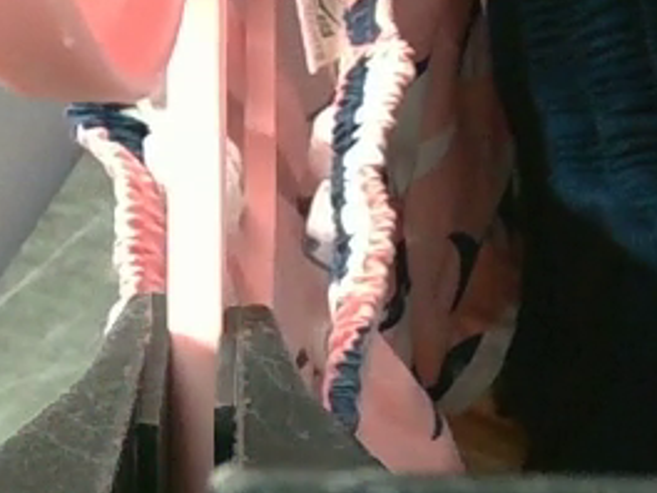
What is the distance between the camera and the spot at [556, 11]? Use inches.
11.2 inches
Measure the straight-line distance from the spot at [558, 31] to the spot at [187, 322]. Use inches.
7.4 inches
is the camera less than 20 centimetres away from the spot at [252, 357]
yep
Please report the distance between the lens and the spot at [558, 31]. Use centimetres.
28.5 centimetres
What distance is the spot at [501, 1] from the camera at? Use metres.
0.287 metres
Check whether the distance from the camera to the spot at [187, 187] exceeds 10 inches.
nope
